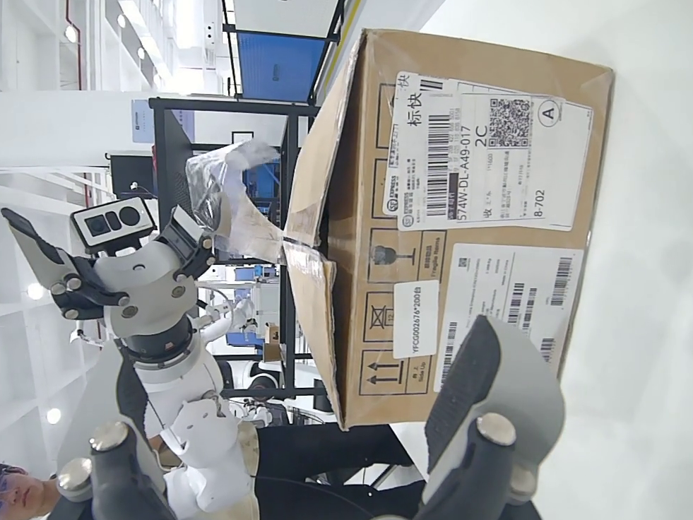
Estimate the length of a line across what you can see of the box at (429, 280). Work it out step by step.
Actual size ≈ 23.8 cm
Edges: (408, 420), (466, 41)
Size in the image = √((466 − 408)² + (420 − 41)²) = 383 px
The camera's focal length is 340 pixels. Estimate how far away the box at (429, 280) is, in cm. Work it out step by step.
Depth = focal length × actual size ÷ size in the image = 340 × 23.8 ÷ 383 = 21.1 cm
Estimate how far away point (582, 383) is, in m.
0.230
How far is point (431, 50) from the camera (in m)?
0.179
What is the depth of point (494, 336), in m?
0.087
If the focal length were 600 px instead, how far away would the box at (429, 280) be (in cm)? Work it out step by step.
Depth = focal length × actual size ÷ size in the image = 600 × 23.8 ÷ 383 = 37.3 cm
